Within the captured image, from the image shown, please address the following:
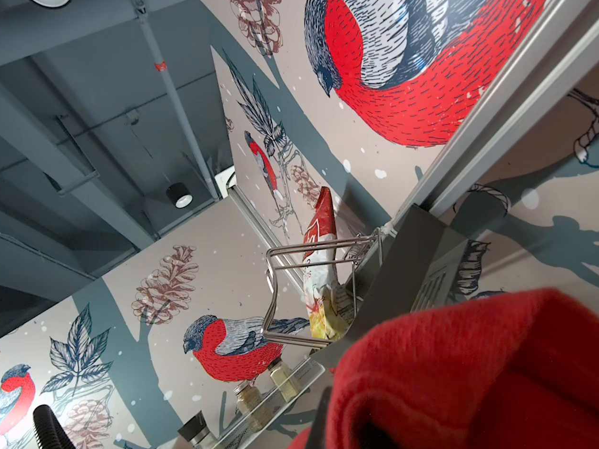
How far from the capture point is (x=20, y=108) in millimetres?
2128

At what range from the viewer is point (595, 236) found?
0.222 m

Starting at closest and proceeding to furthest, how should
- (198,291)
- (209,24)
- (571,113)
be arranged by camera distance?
1. (571,113)
2. (209,24)
3. (198,291)

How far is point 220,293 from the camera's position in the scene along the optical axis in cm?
106.6

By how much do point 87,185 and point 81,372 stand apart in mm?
2147

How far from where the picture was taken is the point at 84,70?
271.8 centimetres

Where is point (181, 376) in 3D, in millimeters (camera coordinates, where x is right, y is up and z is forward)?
(-326, -404, 983)

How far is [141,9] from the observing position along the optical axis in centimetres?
172.1

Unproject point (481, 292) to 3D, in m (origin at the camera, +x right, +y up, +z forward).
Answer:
(0.234, -0.081, 0.381)

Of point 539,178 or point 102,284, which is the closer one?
point 539,178

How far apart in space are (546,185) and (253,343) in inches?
36.39

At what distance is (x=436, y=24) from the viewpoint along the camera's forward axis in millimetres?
240

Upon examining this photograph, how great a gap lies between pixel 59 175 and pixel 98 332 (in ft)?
6.402

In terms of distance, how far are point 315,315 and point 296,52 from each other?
0.367m

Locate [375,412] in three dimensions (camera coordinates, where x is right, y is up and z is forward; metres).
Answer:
(0.018, -0.040, 0.072)

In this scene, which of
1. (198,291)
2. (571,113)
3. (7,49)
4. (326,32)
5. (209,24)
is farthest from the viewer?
(7,49)

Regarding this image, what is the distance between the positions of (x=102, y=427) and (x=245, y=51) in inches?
37.74

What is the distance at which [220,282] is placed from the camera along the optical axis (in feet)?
3.534

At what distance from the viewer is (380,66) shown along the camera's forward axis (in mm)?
317

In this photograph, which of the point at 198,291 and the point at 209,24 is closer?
the point at 209,24

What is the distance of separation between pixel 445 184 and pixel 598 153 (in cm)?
10.2

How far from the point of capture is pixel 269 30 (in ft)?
1.523

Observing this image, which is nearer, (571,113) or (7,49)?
(571,113)
